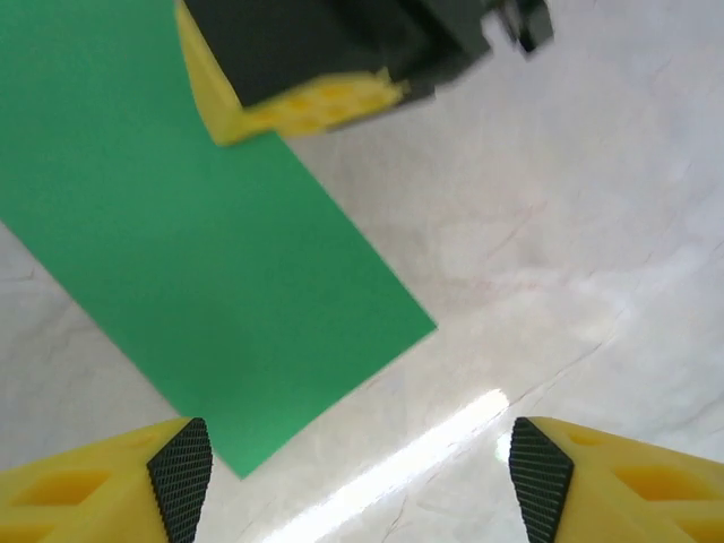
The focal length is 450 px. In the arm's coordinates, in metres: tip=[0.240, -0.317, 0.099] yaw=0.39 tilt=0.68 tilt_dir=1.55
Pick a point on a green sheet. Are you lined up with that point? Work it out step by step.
Green sheet: pixel (119, 180)
Where the gripper would land if lowered vertically: (291, 399)
Offset right in the image ≈ -0.064 m
Offset up in the image ≈ 0.077 m
Image right, in the arm's axes = (cos(yaw), sin(yaw)) = (cos(0.39), sin(0.39)) = (0.925, 0.380)
Image up, in the arm's axes = (-sin(yaw), cos(yaw)) = (-0.380, 0.925)
Move = offset right * image right + offset up * image up = -0.064 * (0.925, 0.380) + 0.077 * (-0.380, 0.925) = (-0.088, 0.047) m
New position = tip + move = (0.240, -0.317) + (-0.088, 0.047) = (0.152, -0.270) m
Distance to move = sqrt((-0.088)^2 + 0.047^2) = 0.100 m
Lined up (within 0.02 m)? 0.100 >= 0.02, so no
